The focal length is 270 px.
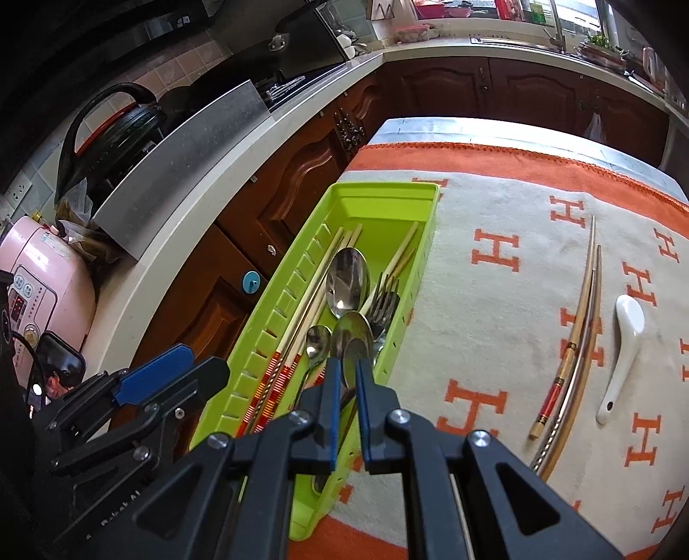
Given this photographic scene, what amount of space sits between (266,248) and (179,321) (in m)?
0.19

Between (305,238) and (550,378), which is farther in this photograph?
(305,238)

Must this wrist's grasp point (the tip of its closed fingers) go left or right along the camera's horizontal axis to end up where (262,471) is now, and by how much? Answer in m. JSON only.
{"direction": "left", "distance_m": 0.023}

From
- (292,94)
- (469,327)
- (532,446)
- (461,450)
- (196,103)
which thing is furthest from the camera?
(196,103)

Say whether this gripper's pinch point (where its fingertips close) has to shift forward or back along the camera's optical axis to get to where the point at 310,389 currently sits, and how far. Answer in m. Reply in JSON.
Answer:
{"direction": "back", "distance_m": 0.031}

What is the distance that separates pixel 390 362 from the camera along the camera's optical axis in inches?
7.11

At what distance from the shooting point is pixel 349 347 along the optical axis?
172mm

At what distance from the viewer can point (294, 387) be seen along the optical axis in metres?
0.21

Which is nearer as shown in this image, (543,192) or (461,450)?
(461,450)

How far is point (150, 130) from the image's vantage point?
0.30m

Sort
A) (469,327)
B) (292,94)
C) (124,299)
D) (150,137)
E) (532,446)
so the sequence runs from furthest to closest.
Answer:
1. (292,94)
2. (150,137)
3. (124,299)
4. (469,327)
5. (532,446)

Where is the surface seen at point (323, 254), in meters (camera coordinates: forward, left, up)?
(0.271, 0.023, 0.043)

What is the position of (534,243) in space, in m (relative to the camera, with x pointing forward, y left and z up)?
(0.202, -0.181, 0.051)

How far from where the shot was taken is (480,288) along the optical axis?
20.1 centimetres

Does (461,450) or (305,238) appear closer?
(461,450)

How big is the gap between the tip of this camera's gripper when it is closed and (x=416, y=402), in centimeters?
7.8

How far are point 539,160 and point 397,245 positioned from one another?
0.26m

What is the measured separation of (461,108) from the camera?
0.67 meters

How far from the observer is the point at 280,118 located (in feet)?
1.18

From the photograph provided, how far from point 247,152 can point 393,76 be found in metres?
0.72

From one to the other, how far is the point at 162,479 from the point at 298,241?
0.22 metres

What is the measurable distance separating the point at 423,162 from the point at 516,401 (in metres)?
0.31

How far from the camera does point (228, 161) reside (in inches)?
12.37

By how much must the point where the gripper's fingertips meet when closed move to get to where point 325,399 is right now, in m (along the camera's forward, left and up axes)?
(-0.040, 0.008, -0.001)

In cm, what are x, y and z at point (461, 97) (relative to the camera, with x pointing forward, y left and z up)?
(63.5, -39.0, 67.0)

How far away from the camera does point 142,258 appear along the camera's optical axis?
260mm

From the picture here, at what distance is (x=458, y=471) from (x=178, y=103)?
40.62 inches
